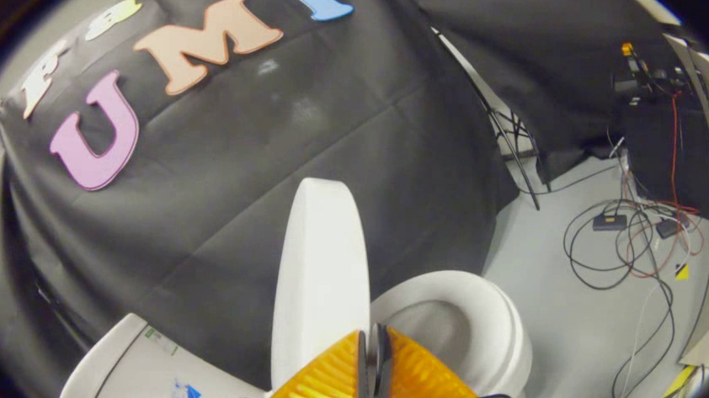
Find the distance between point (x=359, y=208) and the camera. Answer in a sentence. The camera sees point (x=359, y=208) at a depth of 71 cm.
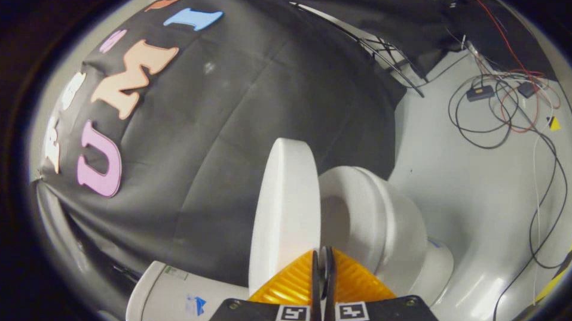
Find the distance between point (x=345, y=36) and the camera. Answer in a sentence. The camera sees point (x=345, y=36) at a depth of 76 cm.
